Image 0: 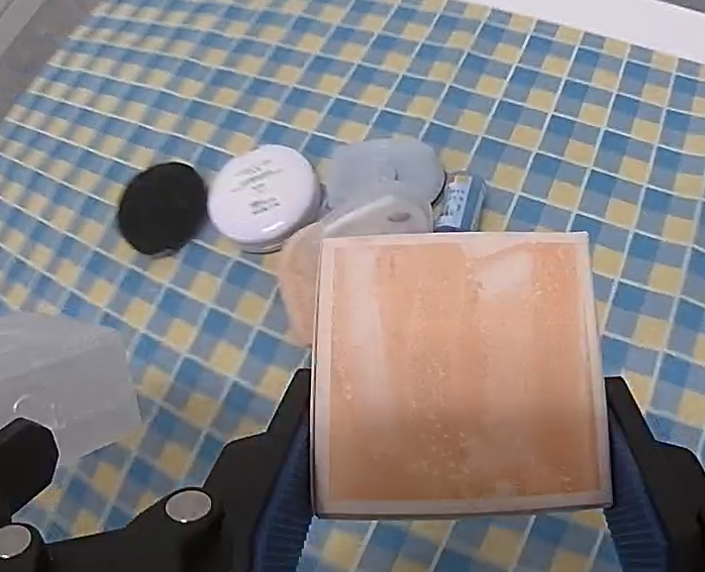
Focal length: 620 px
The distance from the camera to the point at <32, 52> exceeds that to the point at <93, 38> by 769 mm.
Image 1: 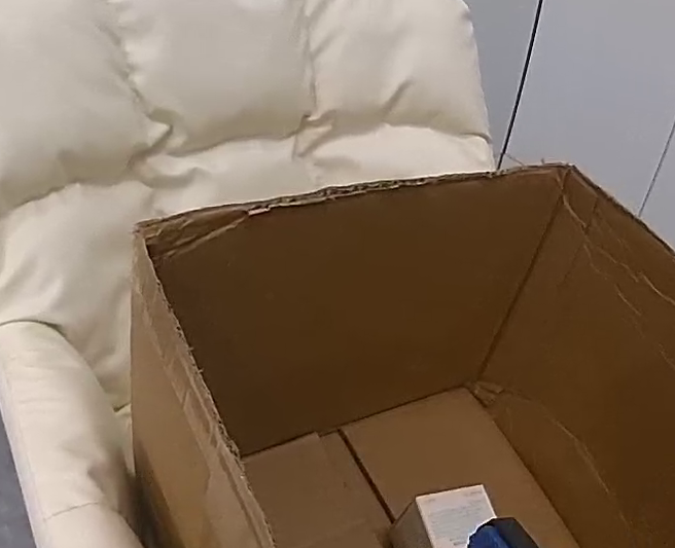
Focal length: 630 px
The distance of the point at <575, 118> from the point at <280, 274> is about 1413 mm.
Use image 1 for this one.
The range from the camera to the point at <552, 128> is 1577 mm.
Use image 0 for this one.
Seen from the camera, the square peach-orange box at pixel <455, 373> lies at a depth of 103 mm.
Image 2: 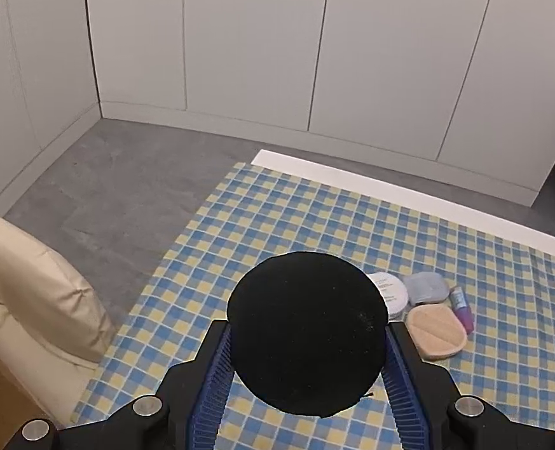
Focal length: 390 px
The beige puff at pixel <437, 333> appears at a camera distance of 363 mm.
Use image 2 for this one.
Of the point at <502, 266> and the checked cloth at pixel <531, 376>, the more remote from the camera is the point at <502, 266>.
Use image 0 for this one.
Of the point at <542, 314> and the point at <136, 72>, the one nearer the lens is the point at <542, 314>.
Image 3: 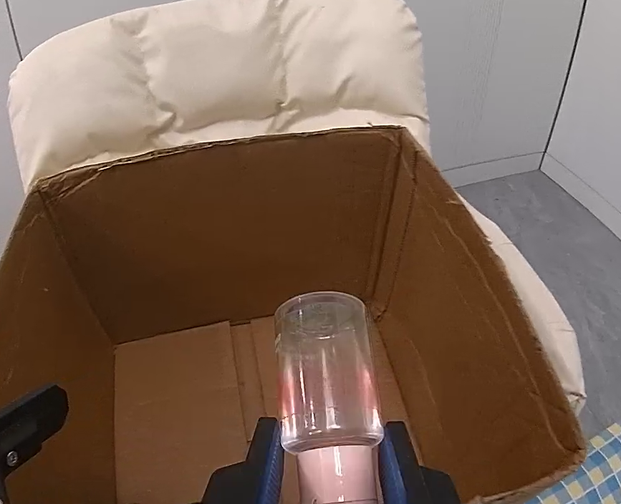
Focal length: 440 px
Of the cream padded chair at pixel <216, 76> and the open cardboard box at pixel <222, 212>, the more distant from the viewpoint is the cream padded chair.
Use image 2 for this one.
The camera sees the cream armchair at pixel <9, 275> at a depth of 342 mm.
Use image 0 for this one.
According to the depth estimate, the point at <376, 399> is 104 mm from the camera.
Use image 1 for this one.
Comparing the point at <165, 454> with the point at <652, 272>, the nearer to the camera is the point at <165, 454>.
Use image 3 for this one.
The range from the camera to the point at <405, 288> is 387 mm.
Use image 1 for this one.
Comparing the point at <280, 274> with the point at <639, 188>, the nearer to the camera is the point at <280, 274>.
